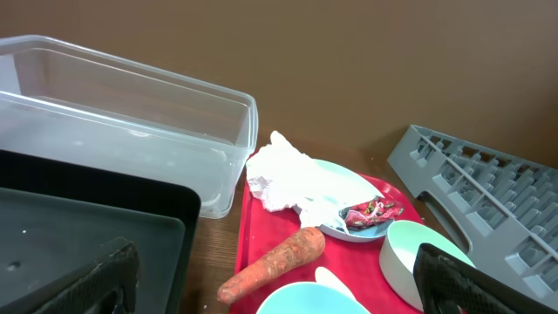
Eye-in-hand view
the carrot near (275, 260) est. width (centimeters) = 2.5
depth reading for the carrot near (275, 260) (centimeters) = 27.4
